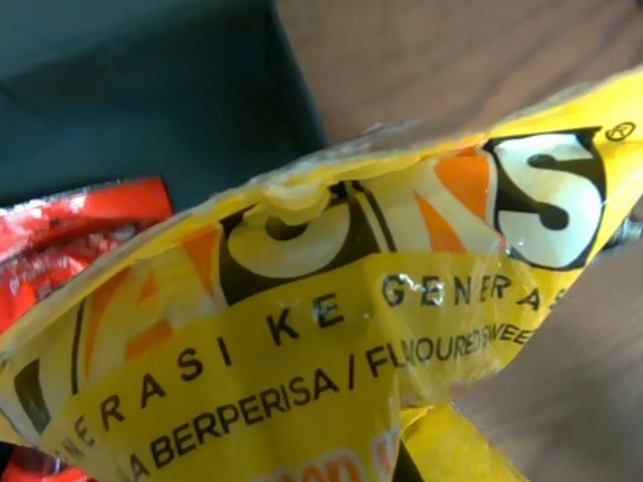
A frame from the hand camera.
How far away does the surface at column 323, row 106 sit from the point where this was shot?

From where the picture was taken, the surface at column 323, row 106 is about 0.300 metres away.

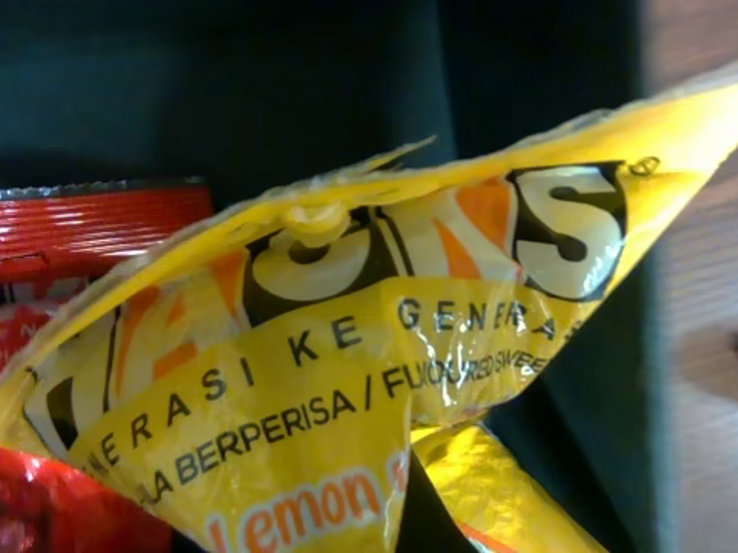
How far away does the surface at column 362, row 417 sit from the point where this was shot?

From where the picture was taken, the surface at column 362, row 417 is about 0.064 metres away.

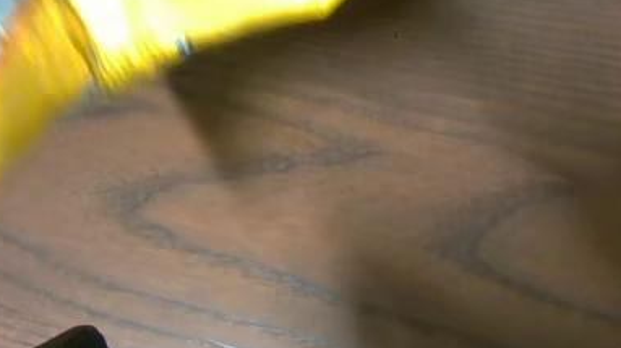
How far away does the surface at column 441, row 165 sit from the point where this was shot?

From where the picture was taken, the surface at column 441, row 165 is about 0.215 metres away.

